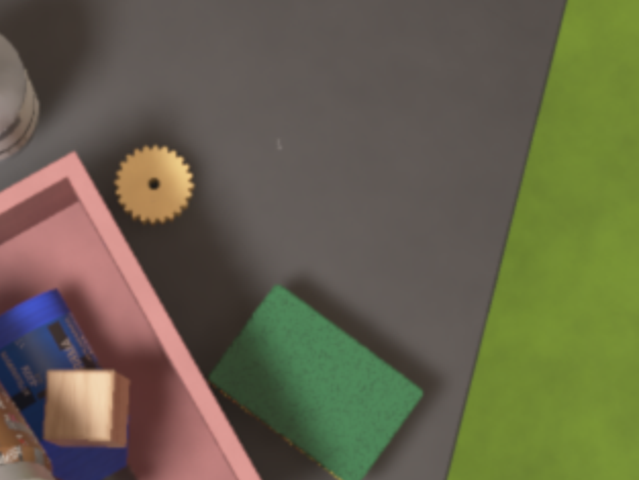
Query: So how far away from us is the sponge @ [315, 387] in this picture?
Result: ~114.2 cm.
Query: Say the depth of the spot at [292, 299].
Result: ~114.6 cm.
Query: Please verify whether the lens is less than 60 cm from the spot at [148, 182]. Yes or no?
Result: No.
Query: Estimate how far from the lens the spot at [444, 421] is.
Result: ~118.1 cm.
